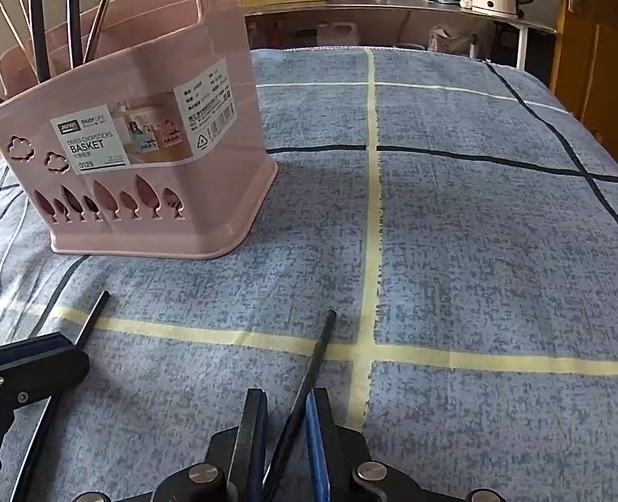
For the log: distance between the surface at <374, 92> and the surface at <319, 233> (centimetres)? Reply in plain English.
Approximately 21.1 cm.
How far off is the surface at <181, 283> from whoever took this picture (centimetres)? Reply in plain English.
About 16.9 cm from the camera.
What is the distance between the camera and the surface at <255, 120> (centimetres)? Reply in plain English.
Its depth is about 20.5 cm.
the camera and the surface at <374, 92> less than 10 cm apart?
Nope.
